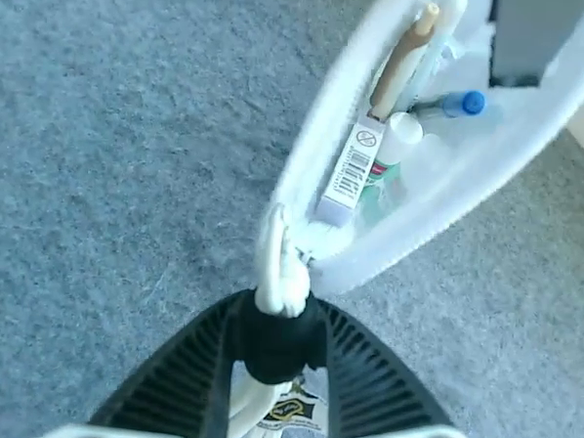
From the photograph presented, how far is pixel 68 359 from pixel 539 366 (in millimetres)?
314

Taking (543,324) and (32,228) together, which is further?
(543,324)

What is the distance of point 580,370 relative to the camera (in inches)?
13.35

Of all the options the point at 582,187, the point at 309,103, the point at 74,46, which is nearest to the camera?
the point at 74,46

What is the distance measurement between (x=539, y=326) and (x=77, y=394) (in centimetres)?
32.1

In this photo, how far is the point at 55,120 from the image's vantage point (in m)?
0.260

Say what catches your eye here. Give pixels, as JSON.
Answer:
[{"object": "tan-barrelled pen", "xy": [405, 57]}, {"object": "blue-capped pen", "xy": [463, 104]}, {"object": "barcode-labelled stick", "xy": [349, 173]}, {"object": "stationery", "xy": [390, 121]}]

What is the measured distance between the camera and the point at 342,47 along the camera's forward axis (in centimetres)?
37.6

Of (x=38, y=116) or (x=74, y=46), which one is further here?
(x=74, y=46)

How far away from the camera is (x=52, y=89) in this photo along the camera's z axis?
0.874 ft

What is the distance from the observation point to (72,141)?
25.8 centimetres

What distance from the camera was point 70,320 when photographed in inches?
8.77

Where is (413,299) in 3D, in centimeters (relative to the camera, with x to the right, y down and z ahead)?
(8.4, 5.6, 30.3)

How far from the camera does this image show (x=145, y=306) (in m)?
0.237

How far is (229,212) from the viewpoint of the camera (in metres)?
0.277

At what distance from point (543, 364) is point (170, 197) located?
294mm

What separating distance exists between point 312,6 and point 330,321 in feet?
1.134

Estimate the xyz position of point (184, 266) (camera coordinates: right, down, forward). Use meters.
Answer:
(-0.062, 0.027, 0.253)
